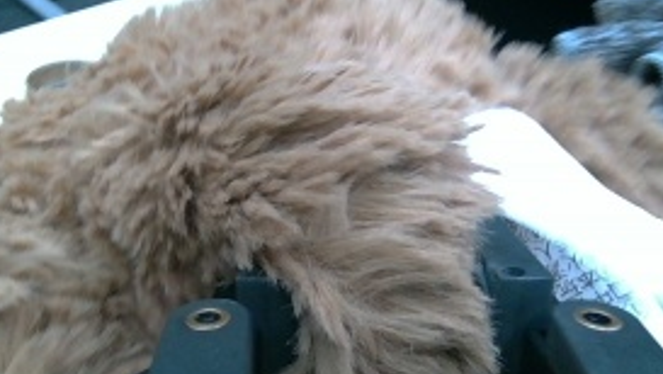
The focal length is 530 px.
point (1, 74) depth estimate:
343 mm
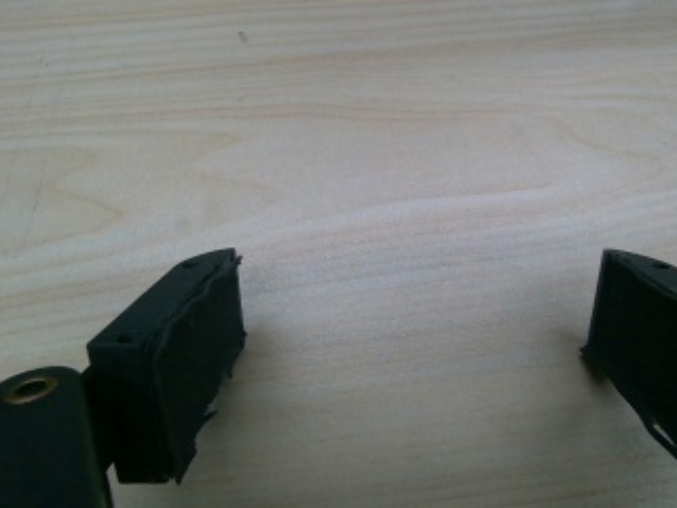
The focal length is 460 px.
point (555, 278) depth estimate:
130 mm
